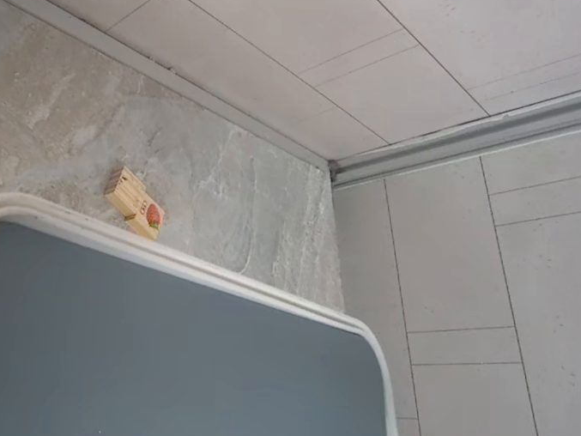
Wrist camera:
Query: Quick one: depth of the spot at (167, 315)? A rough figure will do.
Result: Estimated at 18 centimetres.
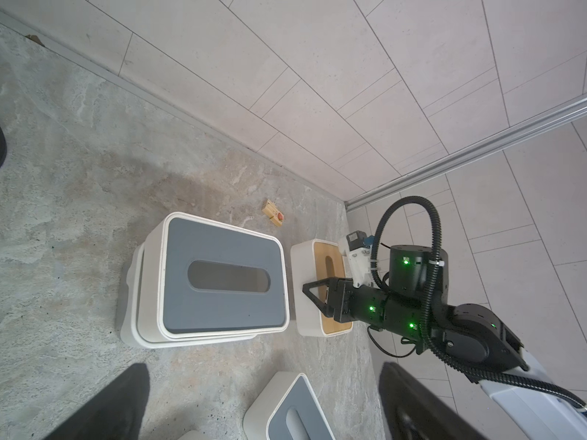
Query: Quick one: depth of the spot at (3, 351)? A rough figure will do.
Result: Estimated at 21 centimetres.
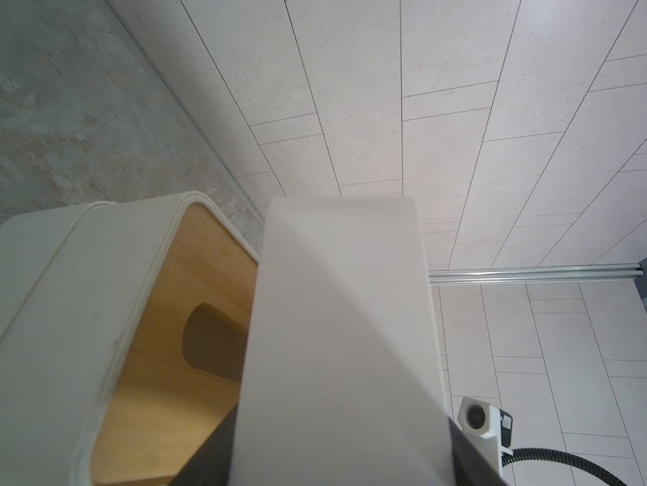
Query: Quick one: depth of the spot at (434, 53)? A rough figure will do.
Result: Estimated at 35 centimetres.
